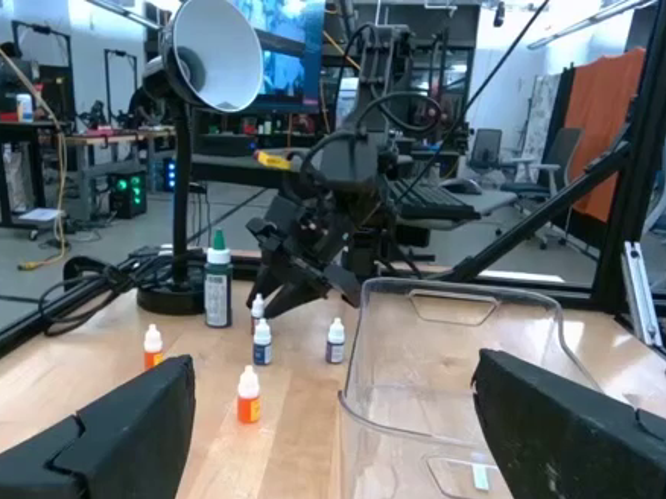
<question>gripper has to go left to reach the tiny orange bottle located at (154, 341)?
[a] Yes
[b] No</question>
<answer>a</answer>
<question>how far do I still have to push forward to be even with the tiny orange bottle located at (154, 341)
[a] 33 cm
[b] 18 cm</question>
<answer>a</answer>
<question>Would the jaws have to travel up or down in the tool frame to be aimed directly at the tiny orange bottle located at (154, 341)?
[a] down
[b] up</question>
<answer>a</answer>
